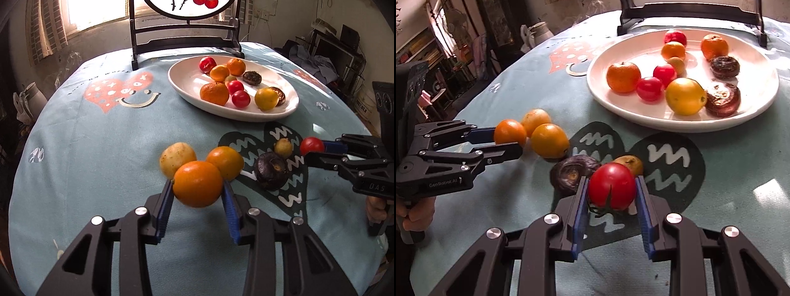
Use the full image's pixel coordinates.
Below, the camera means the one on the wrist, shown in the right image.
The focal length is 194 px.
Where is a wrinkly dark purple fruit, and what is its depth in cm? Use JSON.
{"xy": [572, 171], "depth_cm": 16.1}
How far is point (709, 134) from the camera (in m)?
0.173
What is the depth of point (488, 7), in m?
1.198
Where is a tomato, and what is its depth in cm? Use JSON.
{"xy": [611, 185], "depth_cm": 10.4}
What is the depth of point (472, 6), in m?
1.247
